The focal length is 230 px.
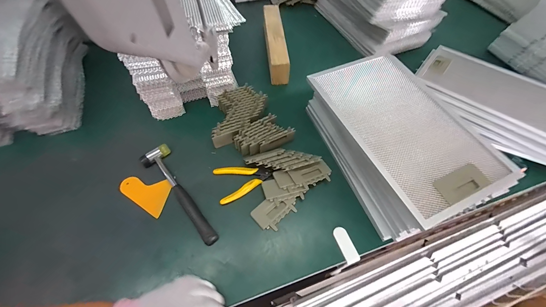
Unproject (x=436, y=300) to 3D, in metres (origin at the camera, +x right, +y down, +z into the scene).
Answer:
(0.363, 0.326, 0.520)

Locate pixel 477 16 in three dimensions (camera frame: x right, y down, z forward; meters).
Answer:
(0.848, -0.568, 0.974)

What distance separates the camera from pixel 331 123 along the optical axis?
1.686ft

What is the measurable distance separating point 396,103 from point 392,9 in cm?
30.6

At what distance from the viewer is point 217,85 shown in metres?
0.55

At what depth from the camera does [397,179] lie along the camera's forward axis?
36.8 cm

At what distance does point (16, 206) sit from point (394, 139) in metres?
0.77

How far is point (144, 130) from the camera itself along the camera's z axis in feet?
1.88

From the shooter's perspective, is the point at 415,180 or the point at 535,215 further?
the point at 535,215

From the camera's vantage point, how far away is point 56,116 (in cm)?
50.0

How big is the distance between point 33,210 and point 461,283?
95.7 centimetres

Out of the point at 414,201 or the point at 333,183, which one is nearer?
the point at 414,201

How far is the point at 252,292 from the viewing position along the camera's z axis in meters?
0.38

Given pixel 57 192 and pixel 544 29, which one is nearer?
pixel 57 192

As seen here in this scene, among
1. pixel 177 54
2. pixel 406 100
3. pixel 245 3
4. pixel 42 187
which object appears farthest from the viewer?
pixel 245 3

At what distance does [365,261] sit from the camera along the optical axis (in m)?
0.54

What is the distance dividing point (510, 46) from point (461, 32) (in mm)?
468

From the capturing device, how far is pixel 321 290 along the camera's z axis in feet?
1.66

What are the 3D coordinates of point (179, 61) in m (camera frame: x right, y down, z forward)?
(-0.071, -0.070, 0.179)

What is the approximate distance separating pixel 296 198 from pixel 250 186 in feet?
0.31

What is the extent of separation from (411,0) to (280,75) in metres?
0.38

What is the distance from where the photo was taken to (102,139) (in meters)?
0.56

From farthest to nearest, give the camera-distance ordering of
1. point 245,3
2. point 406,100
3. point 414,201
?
point 245,3, point 406,100, point 414,201
